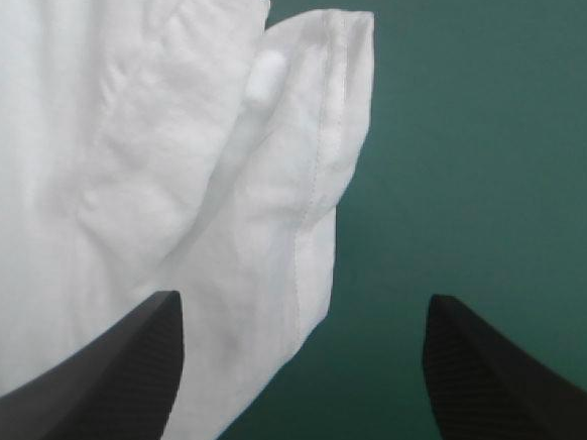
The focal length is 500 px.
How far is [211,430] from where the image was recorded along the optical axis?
7.24 inches

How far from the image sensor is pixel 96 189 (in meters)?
0.177

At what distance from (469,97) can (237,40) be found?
3.80 inches

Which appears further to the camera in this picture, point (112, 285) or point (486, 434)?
point (112, 285)

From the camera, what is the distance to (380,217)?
20.3 centimetres

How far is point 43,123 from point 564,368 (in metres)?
0.232

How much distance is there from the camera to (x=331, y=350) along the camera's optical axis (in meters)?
0.207

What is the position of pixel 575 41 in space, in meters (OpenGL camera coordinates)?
(0.117, 0.074, -0.204)

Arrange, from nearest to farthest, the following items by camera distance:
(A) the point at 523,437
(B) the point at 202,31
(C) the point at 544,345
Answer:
(A) the point at 523,437, (B) the point at 202,31, (C) the point at 544,345

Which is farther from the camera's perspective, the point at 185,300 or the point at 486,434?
the point at 185,300

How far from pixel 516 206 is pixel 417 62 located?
0.241 ft

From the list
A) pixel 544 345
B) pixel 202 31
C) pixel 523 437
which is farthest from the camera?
pixel 544 345

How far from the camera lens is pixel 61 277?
179mm

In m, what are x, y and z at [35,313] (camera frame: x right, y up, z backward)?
(-0.089, -0.032, -0.176)

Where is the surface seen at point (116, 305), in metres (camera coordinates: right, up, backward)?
(-0.065, -0.031, -0.186)

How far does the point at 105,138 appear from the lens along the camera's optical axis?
6.83 inches

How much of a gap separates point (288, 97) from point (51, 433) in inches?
5.53

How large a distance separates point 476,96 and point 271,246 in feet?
0.343

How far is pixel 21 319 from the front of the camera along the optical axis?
0.176 m

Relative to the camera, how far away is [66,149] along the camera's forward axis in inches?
7.09

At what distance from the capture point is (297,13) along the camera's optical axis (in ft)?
0.625

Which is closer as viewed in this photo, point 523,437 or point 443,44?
point 523,437

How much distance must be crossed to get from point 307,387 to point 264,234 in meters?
0.071
